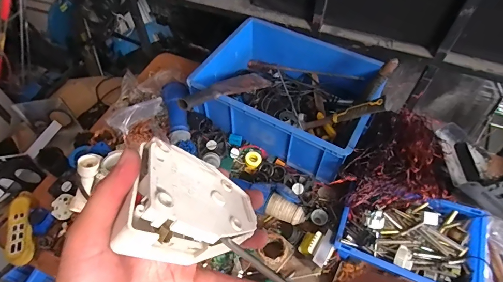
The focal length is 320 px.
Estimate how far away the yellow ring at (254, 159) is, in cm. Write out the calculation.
Endpoints: (244, 159), (262, 159)
Actual size: about 5.2 cm
Size in pixels = 262 - 244 = 18 px
Depth = focal length * actual size / size in pixels = 320 * 5.2 / 18 = 92.4 cm
